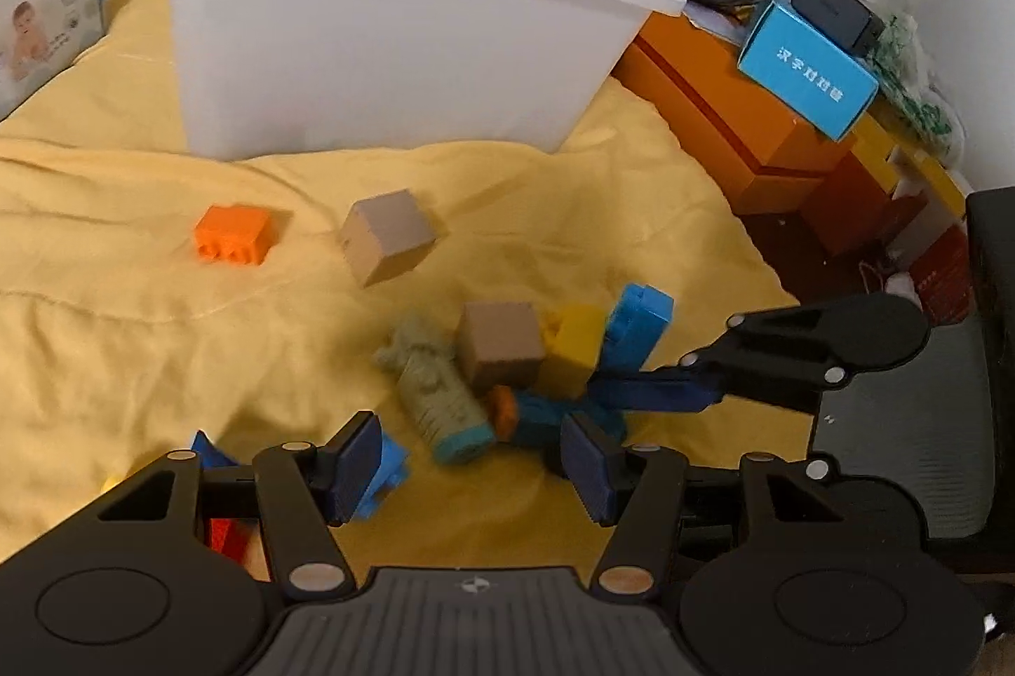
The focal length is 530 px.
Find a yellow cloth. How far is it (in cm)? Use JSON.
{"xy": [85, 312], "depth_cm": 17.6}
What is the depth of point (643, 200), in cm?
31.0
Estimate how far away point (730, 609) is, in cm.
5.1
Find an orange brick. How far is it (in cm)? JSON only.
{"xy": [236, 235], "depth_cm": 20.5}
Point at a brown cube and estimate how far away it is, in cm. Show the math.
Location: (499, 343)
Edge pixels: (456, 350), (544, 343)
Apparent size = sqrt((544 - 456)^2 + (350 - 343)^2) = 88 px
True size ≈ 3.5 cm
Distance from the camera = focal length * true size / apparent size = 530 * 3.5 / 88 = 21.1 cm
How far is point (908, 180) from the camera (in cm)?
33.6
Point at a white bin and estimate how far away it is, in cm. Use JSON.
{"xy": [387, 17], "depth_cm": 20.1}
